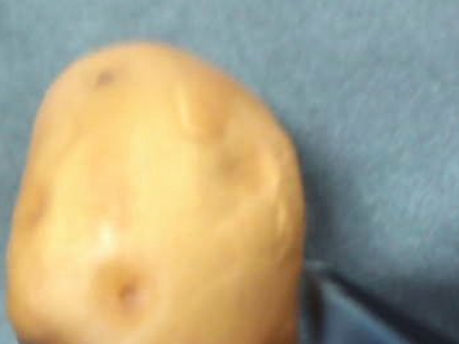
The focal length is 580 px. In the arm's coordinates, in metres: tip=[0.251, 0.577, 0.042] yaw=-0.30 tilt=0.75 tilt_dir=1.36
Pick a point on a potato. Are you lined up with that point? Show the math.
Potato: pixel (160, 244)
Going straight down, the gripper lands at: (149, 276)
Offset right in the picture: about 0.005 m
Offset up in the picture: about -0.002 m
Picture right, in the arm's axes = (cos(yaw), sin(yaw)) = (cos(-0.30), sin(-0.30)) = (0.955, -0.296)
Picture up, in the arm's axes = (-sin(yaw), cos(yaw)) = (0.296, 0.955)
Move = offset right * picture right + offset up * picture up = 0.005 * (0.955, -0.296) + (-0.002) * (0.296, 0.955) = (0.004, -0.003) m
Target = tip + move = (0.251, 0.577) + (0.004, -0.003) = (0.255, 0.574) m
Length of the move = sqrt(0.004^2 + (-0.003)^2) = 0.005 m
Lined up (within 0.02 m)? 0.005 < 0.02, so yes
